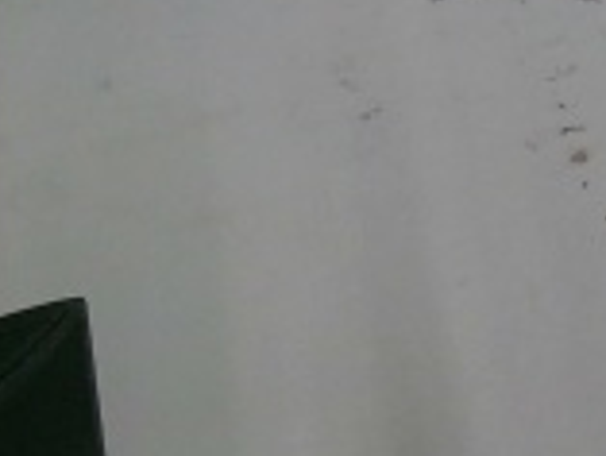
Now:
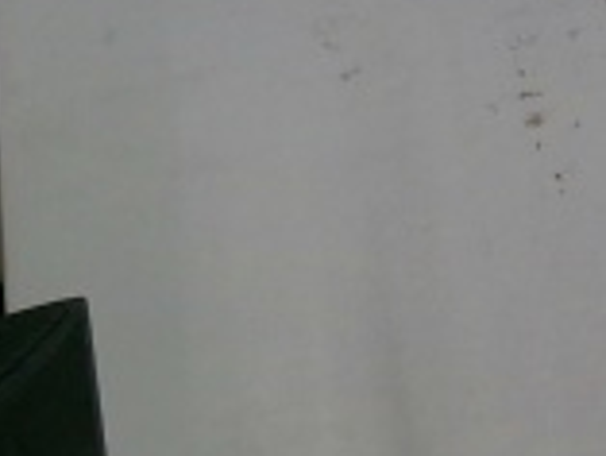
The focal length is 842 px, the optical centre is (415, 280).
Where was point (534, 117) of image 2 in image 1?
[579, 154]
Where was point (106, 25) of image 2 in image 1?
[103, 71]
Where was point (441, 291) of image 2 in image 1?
[483, 352]
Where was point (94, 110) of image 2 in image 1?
[90, 162]
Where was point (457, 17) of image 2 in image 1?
[487, 49]
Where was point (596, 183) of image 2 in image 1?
out of view
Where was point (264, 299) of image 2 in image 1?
[280, 367]
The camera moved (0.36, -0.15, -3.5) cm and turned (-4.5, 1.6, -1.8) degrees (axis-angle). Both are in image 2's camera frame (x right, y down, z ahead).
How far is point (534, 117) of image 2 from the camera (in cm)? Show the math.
In image 1: (579, 154)
Lens distortion: small
Without the rotation = (579, 154) rotated by (4.5, -1.6, 1.8) degrees = (562, 91)
Shift in x = 562 − 534 = 28 px
Pixels from centre = 562 − 415 = 147 px
Depth = (focal length × move right − pixels from centre × move ahead) ÷ shift = (842 × 0.36 − 147 × (-3.5)) ÷ 28 = (303.12 − (-514.5)) ÷ 28 = 817.62 ÷ 28 = 29.2 cm
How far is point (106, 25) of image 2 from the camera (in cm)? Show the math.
In image 1: (103, 71)
Lens distortion: small
Without the rotation = (103, 71) rotated by (4.5, -1.6, 1.8) degrees = (76, -14)
Shift in y = -14 − 25 = -39 px
Pixels from centre = -14 − 280 = -294 px
Depth = (focal length × move down − pixels from centre × move ahead) ÷ shift = (842 × (-0.15) − (-294) × (-3.5)) ÷ (-39) = (-126.3 − 1029) ÷ (-39) = -1155.3 ÷ (-39) = 29.6 cm
